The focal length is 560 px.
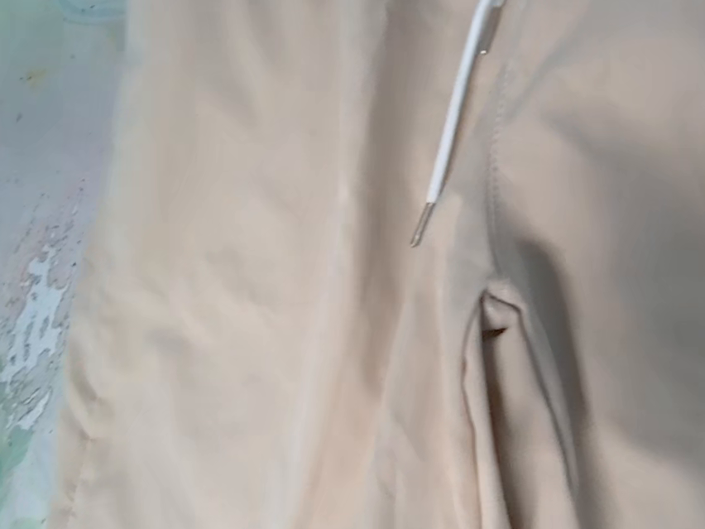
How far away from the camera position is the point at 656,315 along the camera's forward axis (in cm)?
18.6

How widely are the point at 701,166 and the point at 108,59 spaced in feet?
1.19

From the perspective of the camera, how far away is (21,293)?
16.70 inches

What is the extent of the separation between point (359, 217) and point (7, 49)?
35.0 cm

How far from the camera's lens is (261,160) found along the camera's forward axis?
1.019 ft

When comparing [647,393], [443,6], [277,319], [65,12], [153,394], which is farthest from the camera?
[65,12]

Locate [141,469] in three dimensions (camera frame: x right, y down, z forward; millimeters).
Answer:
(-110, 106, 328)

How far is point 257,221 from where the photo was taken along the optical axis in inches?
12.02

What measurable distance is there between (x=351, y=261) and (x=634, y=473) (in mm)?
147

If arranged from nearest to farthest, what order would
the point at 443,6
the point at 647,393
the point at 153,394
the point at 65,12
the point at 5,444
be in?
the point at 647,393
the point at 443,6
the point at 153,394
the point at 5,444
the point at 65,12

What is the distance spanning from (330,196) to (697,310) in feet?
0.56

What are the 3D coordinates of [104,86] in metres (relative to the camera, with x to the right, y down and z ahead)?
(-0.149, -0.103, 0.407)

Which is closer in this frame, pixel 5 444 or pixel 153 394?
pixel 153 394

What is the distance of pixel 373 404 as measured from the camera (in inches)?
9.68

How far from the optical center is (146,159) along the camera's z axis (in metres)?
0.37

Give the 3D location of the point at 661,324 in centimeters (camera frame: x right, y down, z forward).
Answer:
(11.2, 2.0, 18.5)

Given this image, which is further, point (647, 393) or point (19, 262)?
point (19, 262)

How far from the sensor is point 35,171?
43.7 centimetres

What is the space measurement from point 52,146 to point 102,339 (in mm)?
140

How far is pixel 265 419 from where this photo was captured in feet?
0.93

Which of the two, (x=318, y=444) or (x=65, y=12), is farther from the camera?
(x=65, y=12)

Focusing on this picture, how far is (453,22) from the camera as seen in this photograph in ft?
0.83

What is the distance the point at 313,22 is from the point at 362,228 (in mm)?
110
